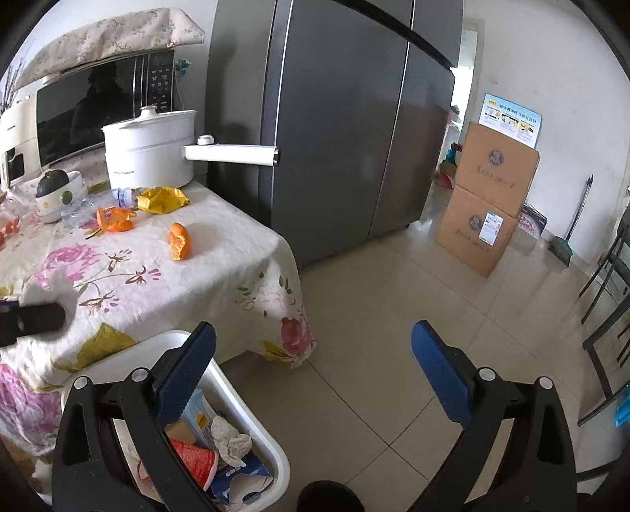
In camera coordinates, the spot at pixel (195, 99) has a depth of 726 mm.
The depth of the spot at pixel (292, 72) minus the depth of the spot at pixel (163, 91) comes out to -72 mm.
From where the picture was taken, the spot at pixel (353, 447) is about 365 mm away.
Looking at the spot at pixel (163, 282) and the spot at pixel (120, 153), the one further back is the spot at pixel (120, 153).
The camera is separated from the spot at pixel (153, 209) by 355 mm.
